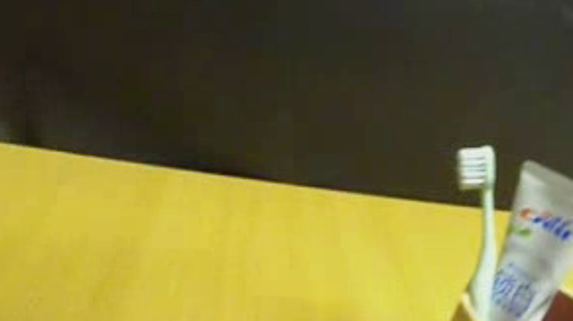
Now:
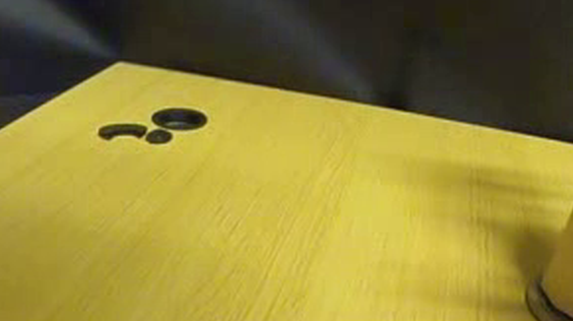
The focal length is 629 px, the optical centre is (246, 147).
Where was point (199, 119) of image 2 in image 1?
out of view
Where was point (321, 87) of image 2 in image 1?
out of view
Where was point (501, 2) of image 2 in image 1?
[98, 18]
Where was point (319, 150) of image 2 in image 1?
out of view
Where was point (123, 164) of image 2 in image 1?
out of view
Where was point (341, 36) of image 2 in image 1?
out of view
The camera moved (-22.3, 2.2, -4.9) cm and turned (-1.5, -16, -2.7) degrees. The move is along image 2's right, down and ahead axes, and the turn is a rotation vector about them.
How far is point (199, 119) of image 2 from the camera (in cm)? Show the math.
Match in image 1: out of view, so can't triangulate
Depth by eye ≈ 61.6 cm
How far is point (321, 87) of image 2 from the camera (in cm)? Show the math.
Match in image 1: out of view, so can't triangulate
Depth by eye ≈ 69.7 cm
